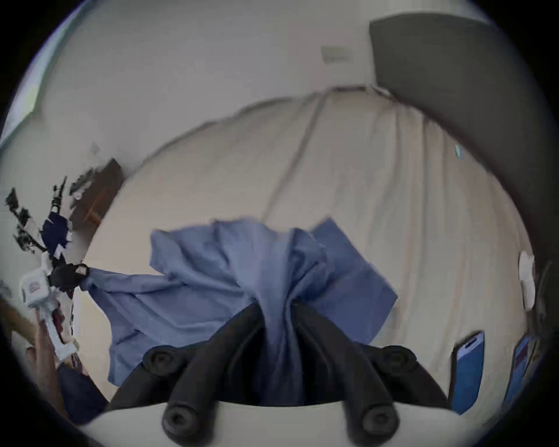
Which object lies further away from the lens, point (369, 156) or point (208, 155)? Answer: Point (208, 155).
Tell me the distance from the viewpoint to point (162, 159). (in inches) Answer: 32.8 inches.
I'm trying to tell which is farther from the camera, point (366, 169) or point (213, 129). Answer: Point (213, 129).
I need the actual distance from point (390, 159) to point (208, 155), not the on-screen one. (in inches) Answer: 23.8 inches.
